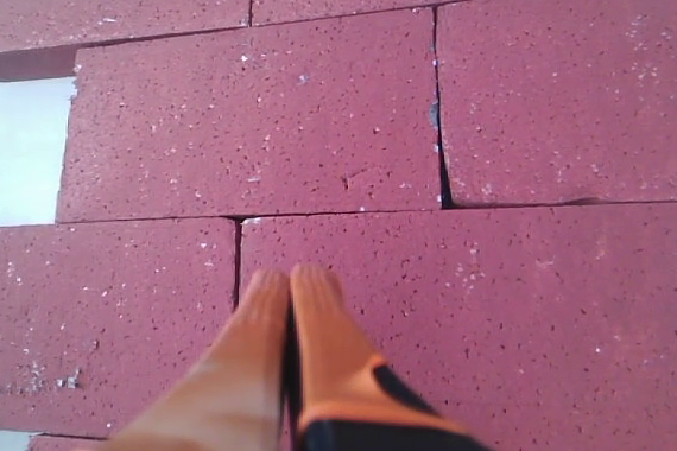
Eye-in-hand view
The brick seen at (560,100) left of the gripper?
(A) Yes
(B) No
B
